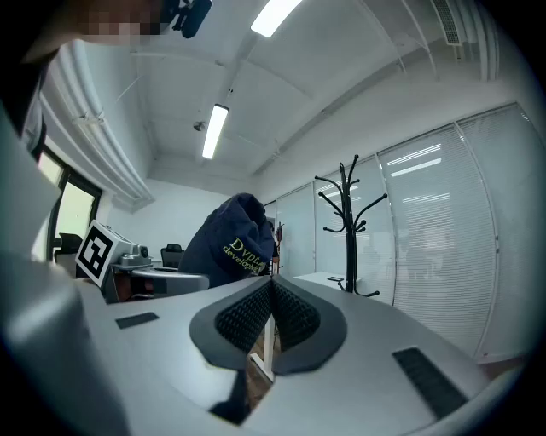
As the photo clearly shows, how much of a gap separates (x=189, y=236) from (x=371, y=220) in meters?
3.31

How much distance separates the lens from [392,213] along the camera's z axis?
1.09 meters

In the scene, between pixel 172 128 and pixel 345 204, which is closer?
pixel 345 204

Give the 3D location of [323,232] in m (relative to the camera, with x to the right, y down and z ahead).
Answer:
(0.735, 0.260, 1.833)

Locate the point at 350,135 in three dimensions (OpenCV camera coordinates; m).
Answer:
(1.128, -1.186, 1.574)

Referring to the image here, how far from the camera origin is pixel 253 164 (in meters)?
3.18

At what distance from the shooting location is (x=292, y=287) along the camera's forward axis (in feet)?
0.28

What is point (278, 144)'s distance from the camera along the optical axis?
244.7 cm

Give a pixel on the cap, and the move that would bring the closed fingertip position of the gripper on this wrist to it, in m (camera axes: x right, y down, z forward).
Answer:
(229, 243), offset (-0.057, -0.014, 0.069)

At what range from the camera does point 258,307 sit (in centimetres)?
8.2

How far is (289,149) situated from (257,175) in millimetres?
1401

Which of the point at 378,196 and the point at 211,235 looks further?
the point at 378,196

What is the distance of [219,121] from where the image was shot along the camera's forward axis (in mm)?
1350

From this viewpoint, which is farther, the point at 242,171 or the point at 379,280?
the point at 242,171

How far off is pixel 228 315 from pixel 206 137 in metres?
2.14

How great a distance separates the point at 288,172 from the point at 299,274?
2.03 m

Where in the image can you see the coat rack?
(350,226)

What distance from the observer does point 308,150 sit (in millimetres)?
2266

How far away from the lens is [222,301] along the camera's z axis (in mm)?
61
